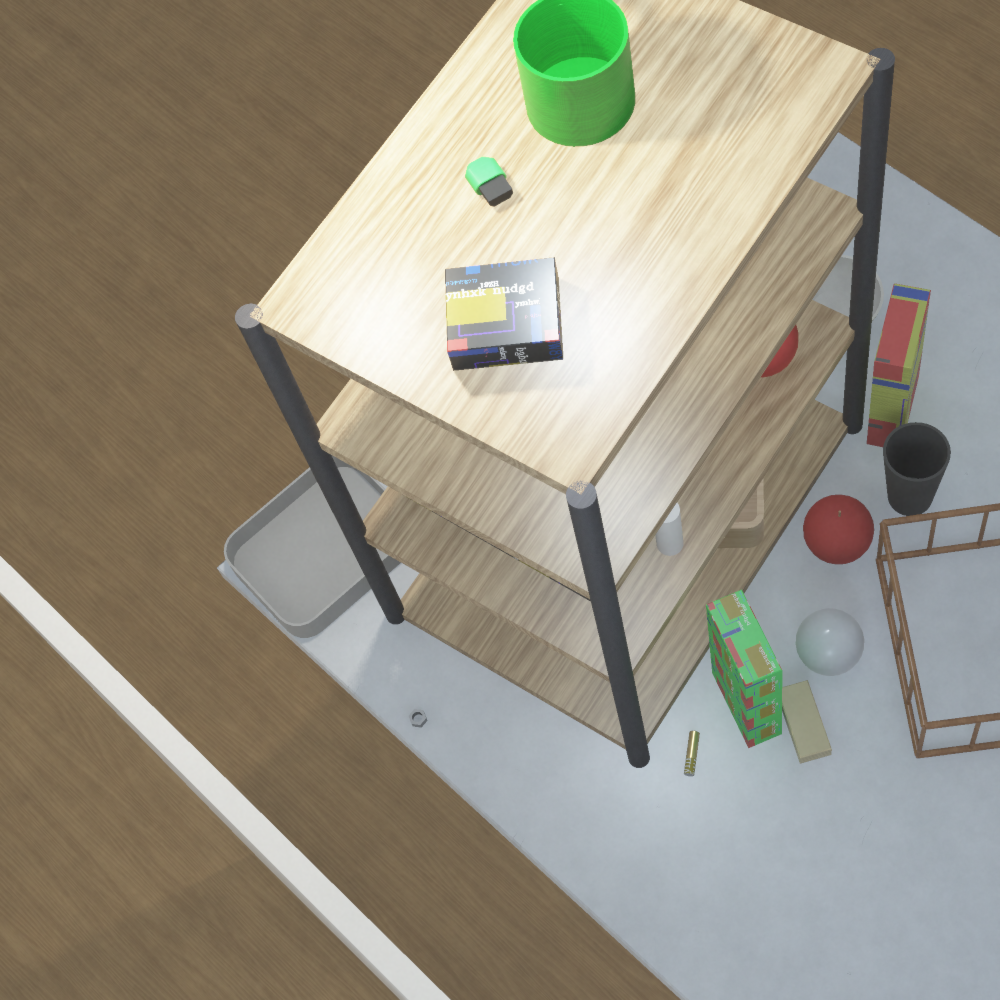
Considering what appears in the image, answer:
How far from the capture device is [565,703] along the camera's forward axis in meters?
1.849

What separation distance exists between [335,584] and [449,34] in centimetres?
151.1

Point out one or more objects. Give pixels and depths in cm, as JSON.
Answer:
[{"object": "ball", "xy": [830, 642], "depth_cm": 178.8}, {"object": "tray", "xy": [304, 553], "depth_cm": 197.5}]

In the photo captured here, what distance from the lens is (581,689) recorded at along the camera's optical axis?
1.853 meters

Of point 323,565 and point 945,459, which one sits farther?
point 323,565

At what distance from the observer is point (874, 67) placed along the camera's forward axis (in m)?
1.415

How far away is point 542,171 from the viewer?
55.69 inches

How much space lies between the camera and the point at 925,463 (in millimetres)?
1885

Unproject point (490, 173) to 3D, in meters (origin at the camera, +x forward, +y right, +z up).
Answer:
(1.401, -0.007, 0.247)

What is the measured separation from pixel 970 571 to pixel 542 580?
46.9 centimetres

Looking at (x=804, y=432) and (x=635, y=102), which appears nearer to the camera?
(x=635, y=102)

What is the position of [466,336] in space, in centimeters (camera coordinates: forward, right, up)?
(132.7, -2.4, 11.7)

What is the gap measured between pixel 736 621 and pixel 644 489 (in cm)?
23.6

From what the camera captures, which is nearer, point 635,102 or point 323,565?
point 635,102

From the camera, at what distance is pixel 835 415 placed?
1.946 meters

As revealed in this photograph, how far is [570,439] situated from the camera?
1.312m

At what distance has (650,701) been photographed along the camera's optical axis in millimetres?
1838

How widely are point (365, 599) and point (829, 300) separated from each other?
0.600 metres
